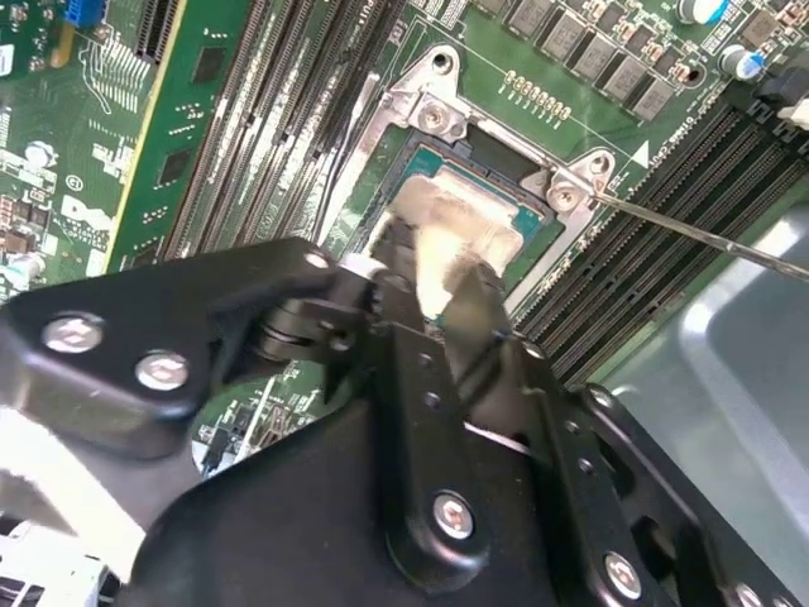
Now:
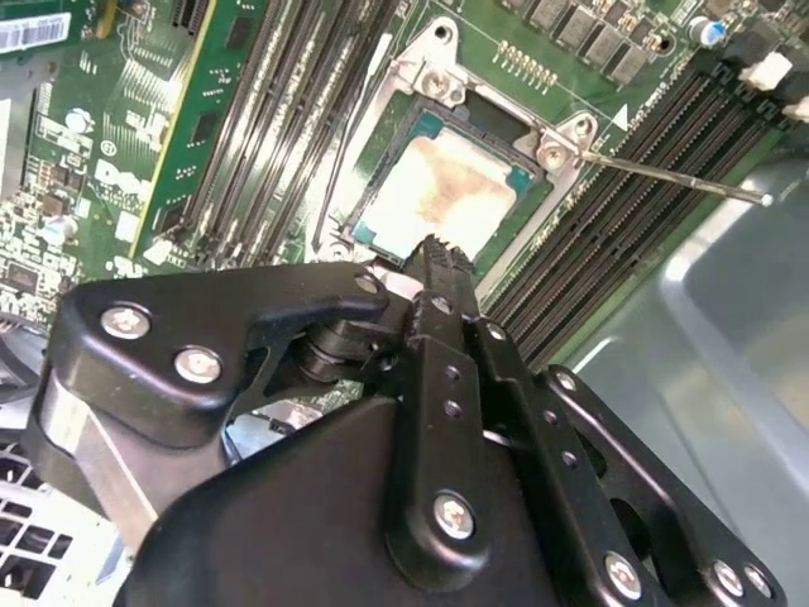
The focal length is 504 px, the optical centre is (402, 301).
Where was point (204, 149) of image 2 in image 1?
[175, 189]
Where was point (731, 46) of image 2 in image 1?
[770, 80]
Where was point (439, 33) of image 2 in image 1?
[438, 62]
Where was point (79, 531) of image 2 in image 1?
[50, 583]
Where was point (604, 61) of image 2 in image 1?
[625, 94]
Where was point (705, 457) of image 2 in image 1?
hidden
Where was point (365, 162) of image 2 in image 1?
[356, 200]
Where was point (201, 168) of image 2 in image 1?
[174, 208]
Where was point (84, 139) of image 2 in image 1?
[47, 173]
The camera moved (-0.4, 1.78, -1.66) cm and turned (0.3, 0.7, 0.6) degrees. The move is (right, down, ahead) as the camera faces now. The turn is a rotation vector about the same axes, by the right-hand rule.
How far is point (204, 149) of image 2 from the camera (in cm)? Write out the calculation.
Match in image 1: (175, 189)
Lens distortion: small
Without the rotation = (175, 189) rotated by (-0.3, -0.7, -0.6) degrees = (167, 194)
Disparity in y = 194 − 149 = 45 px
Pixels from centre = 194 − 301 = -107 px
Depth = (focal length × move down − pixels from centre × move ahead) ÷ disparity = (504 × 1.78 − (-107) × (-1.66)) ÷ 45 = (897.12 − 177.62) ÷ 45 = 719.5 ÷ 45 = 16.0 cm
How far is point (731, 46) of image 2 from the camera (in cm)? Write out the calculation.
Match in image 1: (770, 80)
Lens distortion: small
Without the rotation = (770, 80) rotated by (-0.3, -0.7, -0.6) degrees = (758, 81)
Disparity in y = 81 − 46 = 35 px
Pixels from centre = 81 − 301 = -220 px
Depth = (focal length × move down − pixels from centre × move ahead) ÷ disparity = (504 × 1.78 − (-220) × (-1.66)) ÷ 35 = (897.12 − 365.2) ÷ 35 = 531.92 ÷ 35 = 15.2 cm
